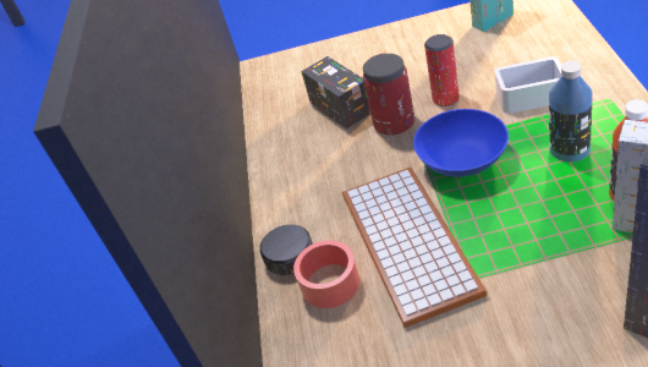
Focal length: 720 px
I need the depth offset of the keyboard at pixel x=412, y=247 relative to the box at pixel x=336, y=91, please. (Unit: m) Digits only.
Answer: -0.229
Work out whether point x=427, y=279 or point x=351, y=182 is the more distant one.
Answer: point x=351, y=182
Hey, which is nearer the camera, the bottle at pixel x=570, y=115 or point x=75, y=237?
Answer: bottle at pixel x=570, y=115
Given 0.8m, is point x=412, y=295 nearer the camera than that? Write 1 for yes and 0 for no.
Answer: 0
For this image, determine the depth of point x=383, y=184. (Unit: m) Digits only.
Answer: 1.234
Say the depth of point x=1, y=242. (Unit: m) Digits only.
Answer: 2.440
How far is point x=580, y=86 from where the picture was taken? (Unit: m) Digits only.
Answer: 1.112
